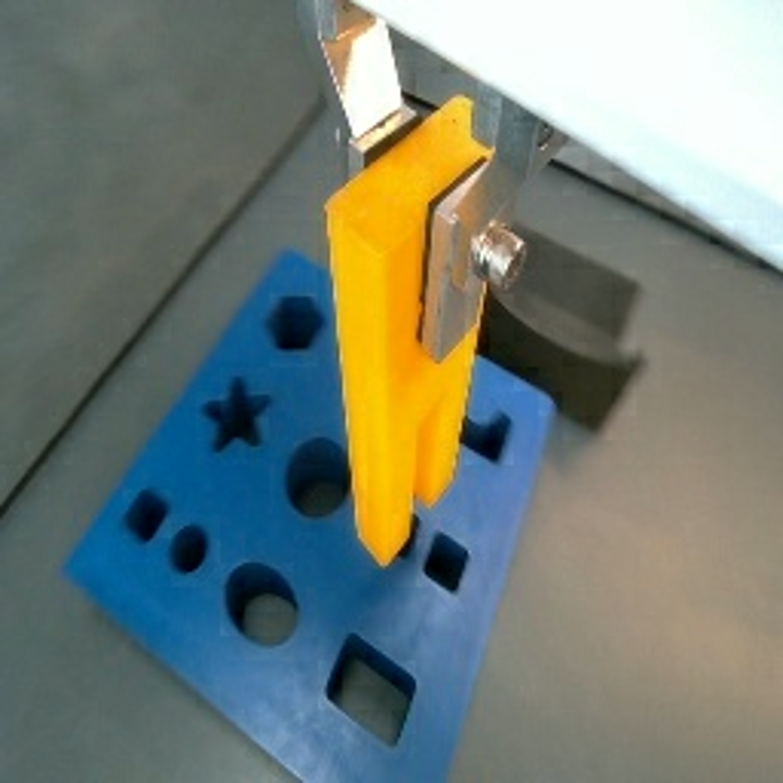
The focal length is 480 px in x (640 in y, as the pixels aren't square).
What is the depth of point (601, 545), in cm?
34.4
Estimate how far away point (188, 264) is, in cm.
43.4
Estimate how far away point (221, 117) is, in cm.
44.1
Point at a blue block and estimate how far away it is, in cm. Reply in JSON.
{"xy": [374, 680], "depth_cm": 29.9}
